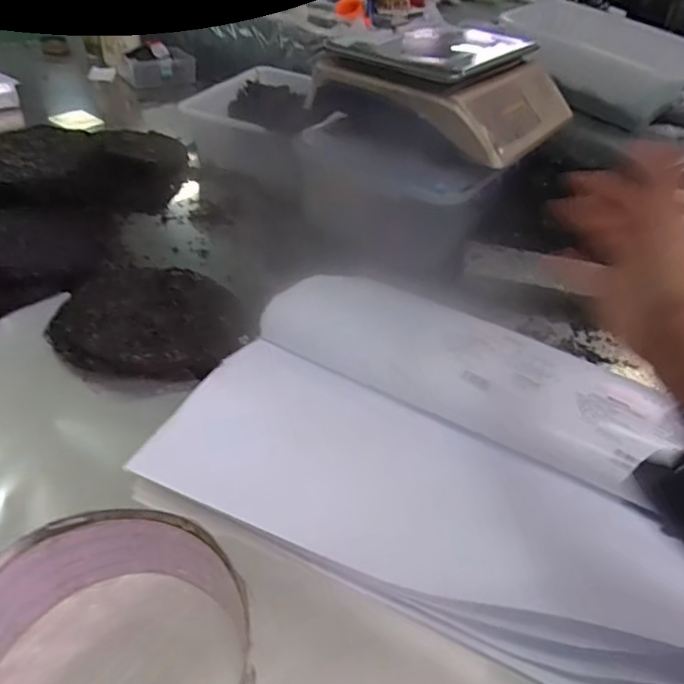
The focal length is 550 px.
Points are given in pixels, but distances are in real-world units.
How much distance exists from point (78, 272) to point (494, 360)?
1.854ft

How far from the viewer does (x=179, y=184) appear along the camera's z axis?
3.432 ft

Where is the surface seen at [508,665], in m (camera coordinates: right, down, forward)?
(0.125, 0.242, 0.409)

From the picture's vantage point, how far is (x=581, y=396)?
601 mm

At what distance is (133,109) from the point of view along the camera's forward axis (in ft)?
4.602

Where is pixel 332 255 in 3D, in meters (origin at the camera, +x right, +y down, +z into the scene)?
(-0.015, -0.139, 0.871)

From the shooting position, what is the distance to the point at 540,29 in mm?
1158

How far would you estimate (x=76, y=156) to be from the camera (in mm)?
910

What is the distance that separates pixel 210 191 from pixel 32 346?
516 mm

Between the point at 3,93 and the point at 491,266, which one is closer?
the point at 491,266

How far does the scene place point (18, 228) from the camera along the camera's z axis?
0.797 metres

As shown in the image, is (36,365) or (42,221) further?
(42,221)

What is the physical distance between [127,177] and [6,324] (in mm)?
434

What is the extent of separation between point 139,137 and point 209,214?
247 mm

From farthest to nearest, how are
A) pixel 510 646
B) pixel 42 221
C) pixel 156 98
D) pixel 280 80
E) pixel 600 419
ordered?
pixel 156 98 > pixel 280 80 > pixel 42 221 > pixel 600 419 > pixel 510 646

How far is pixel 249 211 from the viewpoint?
0.969 metres

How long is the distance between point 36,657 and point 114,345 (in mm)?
303

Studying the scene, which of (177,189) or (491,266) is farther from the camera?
(177,189)

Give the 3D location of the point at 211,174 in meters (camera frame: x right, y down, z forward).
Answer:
(-0.259, -0.332, 1.078)

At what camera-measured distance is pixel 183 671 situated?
0.431 metres

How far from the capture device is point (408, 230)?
0.831 m

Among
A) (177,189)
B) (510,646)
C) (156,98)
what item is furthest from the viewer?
(156,98)

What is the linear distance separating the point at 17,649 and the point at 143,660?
90 mm
